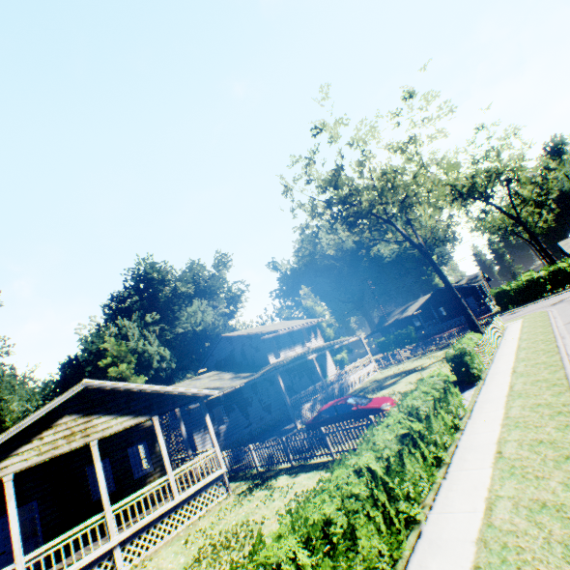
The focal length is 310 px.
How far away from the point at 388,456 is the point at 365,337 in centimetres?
6145

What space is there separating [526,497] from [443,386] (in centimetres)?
543

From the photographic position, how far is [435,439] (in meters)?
9.10

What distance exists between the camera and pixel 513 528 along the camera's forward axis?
5.66 meters

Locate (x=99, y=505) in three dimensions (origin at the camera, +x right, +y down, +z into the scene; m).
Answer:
(-8.95, 10.66, 14.82)

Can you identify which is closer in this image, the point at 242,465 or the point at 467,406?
the point at 467,406

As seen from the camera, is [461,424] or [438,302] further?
[438,302]

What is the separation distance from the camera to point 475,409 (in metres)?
12.0

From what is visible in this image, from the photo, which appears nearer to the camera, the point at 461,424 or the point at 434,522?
the point at 434,522

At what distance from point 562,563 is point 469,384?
11.9 meters

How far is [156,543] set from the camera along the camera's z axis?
40.0 ft

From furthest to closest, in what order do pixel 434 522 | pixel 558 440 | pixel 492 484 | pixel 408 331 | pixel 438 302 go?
1. pixel 438 302
2. pixel 408 331
3. pixel 558 440
4. pixel 492 484
5. pixel 434 522

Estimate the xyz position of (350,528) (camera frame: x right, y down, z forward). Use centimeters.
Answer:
(116, 436, 561)

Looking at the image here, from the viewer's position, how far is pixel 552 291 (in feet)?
128

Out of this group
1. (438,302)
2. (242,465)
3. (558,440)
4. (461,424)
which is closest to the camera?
(558,440)

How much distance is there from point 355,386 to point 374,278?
53.7 meters

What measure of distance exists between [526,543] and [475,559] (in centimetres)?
85

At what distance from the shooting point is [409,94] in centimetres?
2288

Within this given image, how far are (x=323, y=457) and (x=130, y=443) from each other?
1070cm

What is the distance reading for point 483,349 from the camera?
60.3 feet

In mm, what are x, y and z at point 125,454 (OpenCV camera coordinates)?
(-8604, 9107, 16484)

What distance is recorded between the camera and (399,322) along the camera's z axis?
62.2 meters

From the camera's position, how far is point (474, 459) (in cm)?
848
